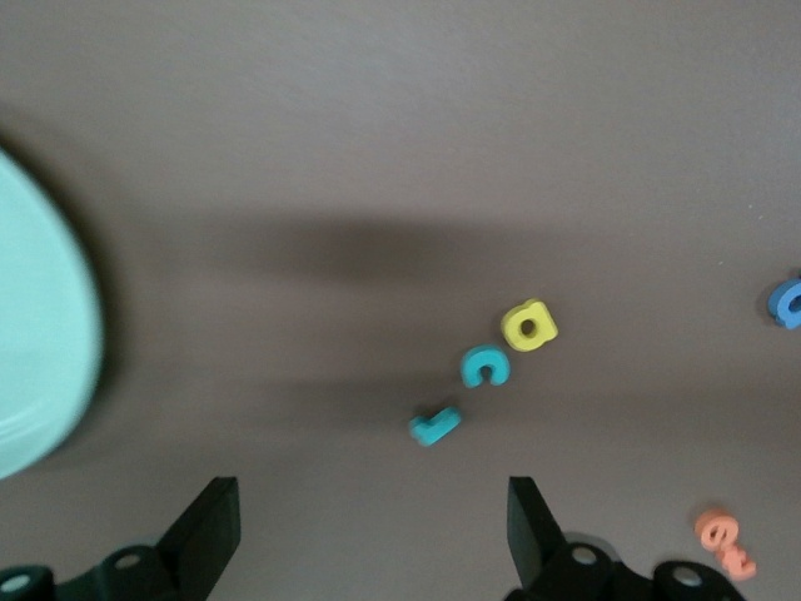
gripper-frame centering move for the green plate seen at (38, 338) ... left 17.4 centimeters and up 3.9 centimeters
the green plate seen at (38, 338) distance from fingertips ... 19.6 centimeters
